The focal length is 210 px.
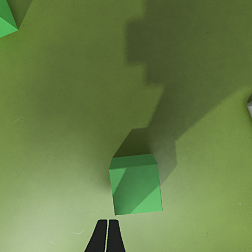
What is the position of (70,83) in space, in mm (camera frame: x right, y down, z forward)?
(-37, -28, 138)

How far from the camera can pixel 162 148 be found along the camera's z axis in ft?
0.464

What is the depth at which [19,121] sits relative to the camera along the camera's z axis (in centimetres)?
14.0

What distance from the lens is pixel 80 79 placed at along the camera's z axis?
0.138 m

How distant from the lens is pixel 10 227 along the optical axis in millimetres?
147

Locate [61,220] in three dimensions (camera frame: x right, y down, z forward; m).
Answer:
(-0.045, 0.066, 0.146)

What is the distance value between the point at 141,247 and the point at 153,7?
0.526 ft

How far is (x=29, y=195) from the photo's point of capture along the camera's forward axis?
0.145 metres

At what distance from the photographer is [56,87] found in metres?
0.138

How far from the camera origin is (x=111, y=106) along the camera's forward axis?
5.48 inches

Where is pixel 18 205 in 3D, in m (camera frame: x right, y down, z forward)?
(-0.076, 0.056, 0.145)

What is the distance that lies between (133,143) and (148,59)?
56 millimetres

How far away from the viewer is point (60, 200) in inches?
5.70

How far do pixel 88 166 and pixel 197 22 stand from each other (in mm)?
117

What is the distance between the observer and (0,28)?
0.125 m
